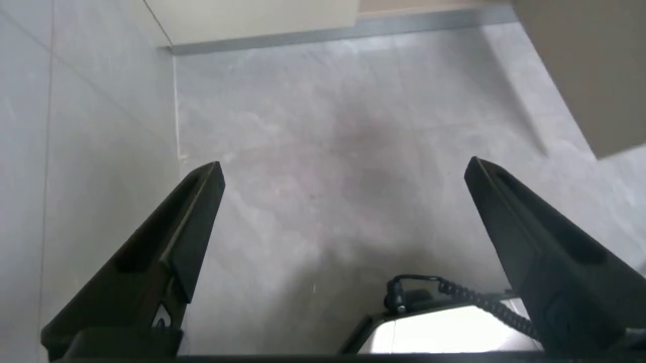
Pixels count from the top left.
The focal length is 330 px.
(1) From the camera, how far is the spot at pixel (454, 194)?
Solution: approx. 77.4 centimeters
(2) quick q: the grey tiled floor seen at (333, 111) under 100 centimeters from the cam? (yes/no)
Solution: yes
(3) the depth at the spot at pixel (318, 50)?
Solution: approx. 84.1 centimeters
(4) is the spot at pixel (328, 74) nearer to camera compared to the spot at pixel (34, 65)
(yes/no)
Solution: no
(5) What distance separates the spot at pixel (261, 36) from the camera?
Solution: approx. 79.7 centimeters
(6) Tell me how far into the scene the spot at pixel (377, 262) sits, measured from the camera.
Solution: approx. 72.3 centimeters
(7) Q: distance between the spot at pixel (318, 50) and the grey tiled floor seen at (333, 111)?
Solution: approx. 17.2 centimeters
